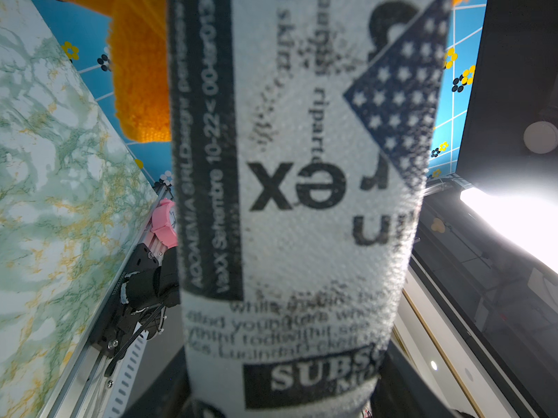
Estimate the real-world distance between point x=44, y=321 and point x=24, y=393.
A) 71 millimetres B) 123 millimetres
A)
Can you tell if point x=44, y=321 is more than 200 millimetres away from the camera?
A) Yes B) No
A)
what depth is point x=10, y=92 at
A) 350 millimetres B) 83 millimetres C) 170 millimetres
A)
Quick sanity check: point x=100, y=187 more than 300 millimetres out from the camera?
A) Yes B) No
A)
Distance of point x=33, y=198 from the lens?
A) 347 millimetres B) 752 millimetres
A)
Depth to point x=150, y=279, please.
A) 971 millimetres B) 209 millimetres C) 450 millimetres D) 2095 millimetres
C)
